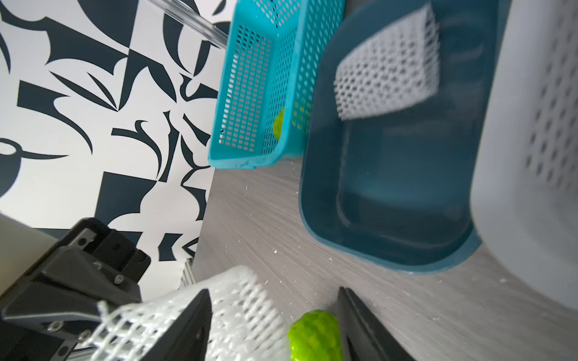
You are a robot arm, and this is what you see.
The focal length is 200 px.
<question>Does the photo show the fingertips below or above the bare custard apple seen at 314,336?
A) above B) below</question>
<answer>A</answer>
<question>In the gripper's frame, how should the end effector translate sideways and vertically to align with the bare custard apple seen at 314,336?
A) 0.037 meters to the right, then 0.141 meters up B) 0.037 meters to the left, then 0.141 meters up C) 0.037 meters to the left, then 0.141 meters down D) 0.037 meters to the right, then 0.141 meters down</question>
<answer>D</answer>
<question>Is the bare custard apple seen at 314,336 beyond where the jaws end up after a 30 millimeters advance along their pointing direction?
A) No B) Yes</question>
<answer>B</answer>
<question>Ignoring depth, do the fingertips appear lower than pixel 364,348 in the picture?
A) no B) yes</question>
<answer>A</answer>
